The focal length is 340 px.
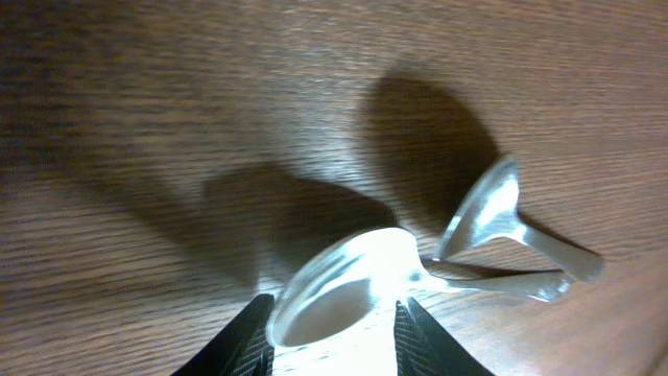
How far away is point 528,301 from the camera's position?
0.620 feet

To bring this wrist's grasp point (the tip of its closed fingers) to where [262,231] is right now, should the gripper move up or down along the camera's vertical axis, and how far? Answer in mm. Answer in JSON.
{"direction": "up", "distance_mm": 23}

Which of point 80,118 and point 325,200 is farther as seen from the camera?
point 325,200

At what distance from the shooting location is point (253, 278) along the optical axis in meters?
0.098

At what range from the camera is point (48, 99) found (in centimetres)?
6.1

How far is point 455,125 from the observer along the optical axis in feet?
0.353

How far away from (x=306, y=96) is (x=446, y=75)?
44mm

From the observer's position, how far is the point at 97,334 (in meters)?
0.085

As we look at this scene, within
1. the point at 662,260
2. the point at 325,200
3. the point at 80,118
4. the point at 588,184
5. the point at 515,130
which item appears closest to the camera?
the point at 80,118

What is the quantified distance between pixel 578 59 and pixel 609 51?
17mm

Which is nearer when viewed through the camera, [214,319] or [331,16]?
[331,16]

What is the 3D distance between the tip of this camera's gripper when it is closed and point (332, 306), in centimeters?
0.7

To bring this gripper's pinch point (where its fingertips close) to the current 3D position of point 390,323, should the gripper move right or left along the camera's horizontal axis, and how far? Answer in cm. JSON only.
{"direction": "right", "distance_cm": 2.5}

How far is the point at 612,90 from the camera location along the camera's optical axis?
0.450 feet

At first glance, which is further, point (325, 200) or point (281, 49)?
point (325, 200)

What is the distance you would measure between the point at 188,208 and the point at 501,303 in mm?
163

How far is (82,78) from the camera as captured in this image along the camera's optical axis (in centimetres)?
6.2

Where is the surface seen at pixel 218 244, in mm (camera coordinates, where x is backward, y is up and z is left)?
(-89, -15, 30)

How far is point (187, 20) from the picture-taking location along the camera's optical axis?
0.065 m

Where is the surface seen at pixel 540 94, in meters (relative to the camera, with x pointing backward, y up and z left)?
(-0.119, 0.033, -0.074)

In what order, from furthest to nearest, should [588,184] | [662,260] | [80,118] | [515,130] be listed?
[662,260] > [588,184] > [515,130] > [80,118]

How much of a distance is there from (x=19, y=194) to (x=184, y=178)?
30 mm

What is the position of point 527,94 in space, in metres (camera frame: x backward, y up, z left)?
(-0.116, 0.032, -0.068)

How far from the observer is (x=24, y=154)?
0.063m

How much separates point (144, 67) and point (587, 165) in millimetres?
178

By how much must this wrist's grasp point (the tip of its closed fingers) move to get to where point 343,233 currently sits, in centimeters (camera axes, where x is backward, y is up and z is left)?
(-1.2, 2.0, -0.4)

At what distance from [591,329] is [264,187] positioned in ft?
0.996
